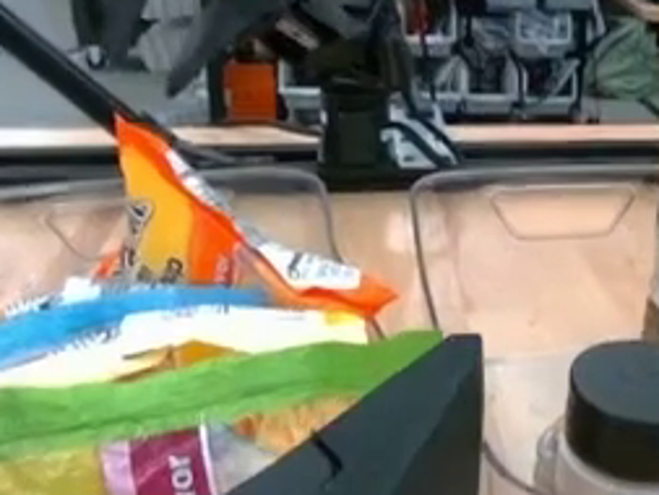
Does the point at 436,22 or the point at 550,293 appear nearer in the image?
the point at 550,293

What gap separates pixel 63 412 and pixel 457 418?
147mm

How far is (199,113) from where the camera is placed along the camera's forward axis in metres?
2.906

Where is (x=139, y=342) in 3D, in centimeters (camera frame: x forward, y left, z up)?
(27.6, 5.5, -2.9)

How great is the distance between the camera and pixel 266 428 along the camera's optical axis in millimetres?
222

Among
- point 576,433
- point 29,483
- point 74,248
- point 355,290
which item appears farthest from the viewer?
point 74,248

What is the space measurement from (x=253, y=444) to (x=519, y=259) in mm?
394

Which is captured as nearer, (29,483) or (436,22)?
(29,483)

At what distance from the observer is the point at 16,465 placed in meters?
0.206

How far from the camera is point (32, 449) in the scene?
0.208m

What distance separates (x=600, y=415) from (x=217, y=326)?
123 millimetres

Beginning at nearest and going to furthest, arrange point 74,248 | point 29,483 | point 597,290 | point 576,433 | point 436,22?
point 29,483, point 576,433, point 597,290, point 74,248, point 436,22

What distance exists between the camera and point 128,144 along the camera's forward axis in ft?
1.162

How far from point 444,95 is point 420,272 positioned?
1846mm

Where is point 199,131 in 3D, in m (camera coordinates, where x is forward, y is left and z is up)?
(0.834, 0.115, 0.109)

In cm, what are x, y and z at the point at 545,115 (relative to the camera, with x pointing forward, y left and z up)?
(235.0, -62.1, 37.9)

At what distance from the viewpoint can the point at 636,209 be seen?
2.128 feet

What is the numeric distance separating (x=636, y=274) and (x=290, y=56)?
269 millimetres

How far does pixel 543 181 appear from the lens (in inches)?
27.64

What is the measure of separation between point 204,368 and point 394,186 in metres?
0.495

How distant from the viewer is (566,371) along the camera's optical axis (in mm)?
450

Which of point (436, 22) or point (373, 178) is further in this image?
point (436, 22)

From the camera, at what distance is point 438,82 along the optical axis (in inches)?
91.56
